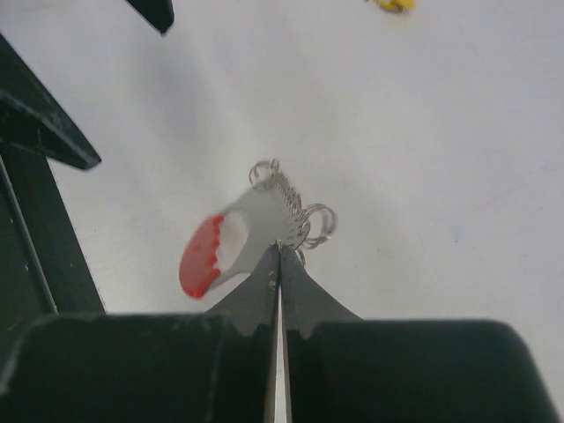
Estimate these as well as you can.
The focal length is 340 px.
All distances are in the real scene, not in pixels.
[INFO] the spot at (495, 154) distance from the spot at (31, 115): 38.5 centimeters
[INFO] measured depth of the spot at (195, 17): 33.6 centimeters
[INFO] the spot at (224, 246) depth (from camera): 28.6 centimeters
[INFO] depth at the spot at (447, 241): 31.8 centimeters
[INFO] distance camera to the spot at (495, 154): 35.0 centimeters
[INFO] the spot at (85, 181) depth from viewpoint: 28.3 centimeters
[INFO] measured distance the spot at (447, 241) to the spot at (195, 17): 32.6 centimeters
